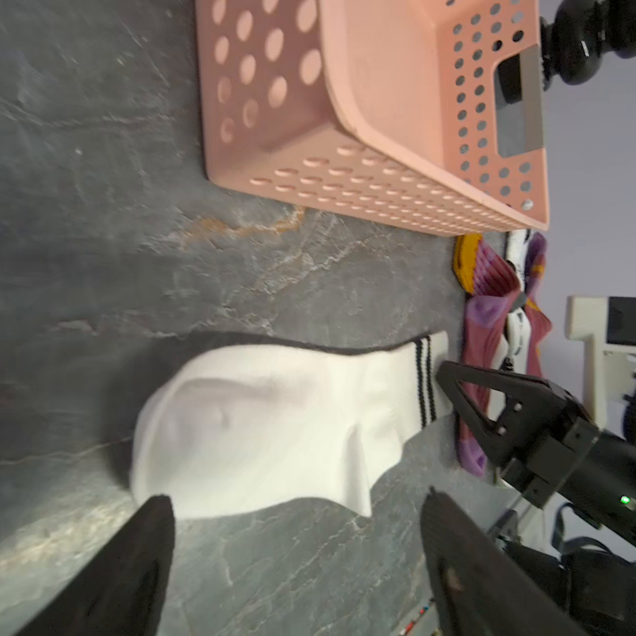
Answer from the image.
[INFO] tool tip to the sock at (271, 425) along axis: 2.9 in.
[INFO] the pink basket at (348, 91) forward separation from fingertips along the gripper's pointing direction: 2.0 in.
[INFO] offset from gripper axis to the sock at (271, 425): Left: 0.4 in, then down: 1.5 in.
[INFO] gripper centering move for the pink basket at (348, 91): Right: 0.6 in, then up: 3.7 in.
